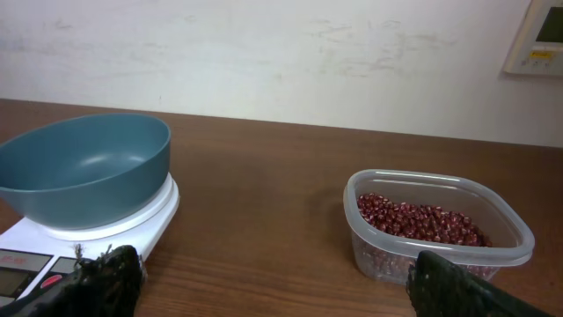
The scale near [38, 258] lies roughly 29.2 cm from the fingertips.
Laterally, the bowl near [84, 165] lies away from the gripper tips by 24.7 cm to the left.
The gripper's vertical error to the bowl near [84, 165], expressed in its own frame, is 8.7 cm down.
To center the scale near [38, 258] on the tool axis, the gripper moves 22.9 cm to the left and 12.7 cm down.
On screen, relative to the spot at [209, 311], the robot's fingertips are higher.
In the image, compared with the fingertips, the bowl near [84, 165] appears higher.
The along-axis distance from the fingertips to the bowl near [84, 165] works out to 24.8 cm.
